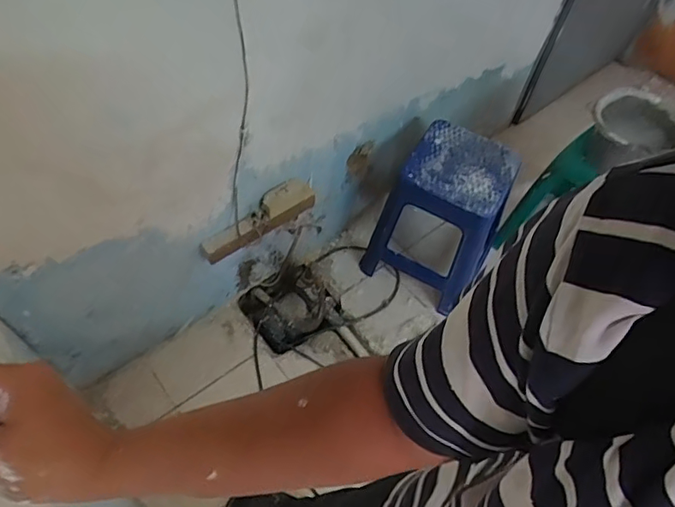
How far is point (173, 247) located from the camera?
48.88 inches

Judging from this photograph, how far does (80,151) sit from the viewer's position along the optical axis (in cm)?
99.4

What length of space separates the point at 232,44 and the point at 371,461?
0.774m

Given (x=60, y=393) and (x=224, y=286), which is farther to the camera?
(x=224, y=286)

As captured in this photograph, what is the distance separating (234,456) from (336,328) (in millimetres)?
1238

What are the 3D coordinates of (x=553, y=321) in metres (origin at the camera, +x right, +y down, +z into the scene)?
(0.097, 0.031, 0.237)

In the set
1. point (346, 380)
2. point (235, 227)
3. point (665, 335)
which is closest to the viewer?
point (665, 335)

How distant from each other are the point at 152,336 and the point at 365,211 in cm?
73.2

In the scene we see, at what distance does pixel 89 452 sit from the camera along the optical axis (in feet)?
1.122

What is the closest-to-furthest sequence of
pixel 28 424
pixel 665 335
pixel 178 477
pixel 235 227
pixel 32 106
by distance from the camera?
1. pixel 665 335
2. pixel 28 424
3. pixel 178 477
4. pixel 32 106
5. pixel 235 227

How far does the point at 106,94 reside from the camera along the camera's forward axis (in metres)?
0.970

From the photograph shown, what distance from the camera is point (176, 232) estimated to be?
1.212 m

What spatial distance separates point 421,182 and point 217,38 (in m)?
0.624

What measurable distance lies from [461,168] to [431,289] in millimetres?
408

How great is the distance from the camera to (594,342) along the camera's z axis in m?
0.218

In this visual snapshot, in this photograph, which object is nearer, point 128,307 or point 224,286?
point 128,307

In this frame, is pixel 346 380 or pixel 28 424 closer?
pixel 28 424

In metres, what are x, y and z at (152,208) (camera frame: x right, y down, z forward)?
(-0.396, -0.096, 1.128)

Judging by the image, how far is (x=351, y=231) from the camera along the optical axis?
5.684ft

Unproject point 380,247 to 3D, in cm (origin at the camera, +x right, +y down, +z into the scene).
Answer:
(13.5, -2.0, 164.9)

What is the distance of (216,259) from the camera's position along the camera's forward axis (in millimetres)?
1338

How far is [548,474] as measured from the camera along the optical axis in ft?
0.809

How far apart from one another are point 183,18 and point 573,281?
0.882 metres
